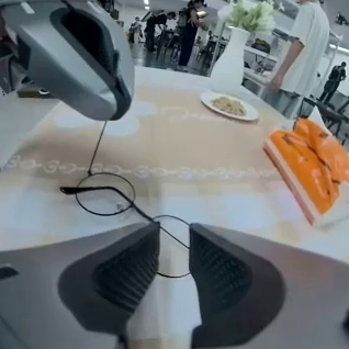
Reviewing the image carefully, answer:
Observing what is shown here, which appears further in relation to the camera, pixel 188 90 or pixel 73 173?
pixel 188 90

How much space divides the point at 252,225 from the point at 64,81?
0.201m

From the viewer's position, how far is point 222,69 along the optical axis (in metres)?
0.433

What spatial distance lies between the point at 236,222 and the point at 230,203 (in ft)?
0.076

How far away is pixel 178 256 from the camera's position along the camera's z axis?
13.4 centimetres

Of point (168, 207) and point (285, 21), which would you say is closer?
point (168, 207)

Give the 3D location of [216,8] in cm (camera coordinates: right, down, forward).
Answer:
(129.3, -494.1, 331.5)

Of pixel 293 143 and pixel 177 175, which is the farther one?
pixel 293 143

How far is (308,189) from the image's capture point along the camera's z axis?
178 mm

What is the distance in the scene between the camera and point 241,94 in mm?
509

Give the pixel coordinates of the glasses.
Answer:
[105, 192]

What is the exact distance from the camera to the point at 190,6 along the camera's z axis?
1982 millimetres

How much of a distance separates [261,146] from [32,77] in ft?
1.082

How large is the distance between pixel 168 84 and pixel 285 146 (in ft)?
1.198

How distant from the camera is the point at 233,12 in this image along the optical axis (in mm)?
320

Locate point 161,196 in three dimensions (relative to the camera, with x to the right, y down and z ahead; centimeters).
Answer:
(-1.3, 2.2, 17.3)

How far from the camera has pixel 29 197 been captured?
134mm

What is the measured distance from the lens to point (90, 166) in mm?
179
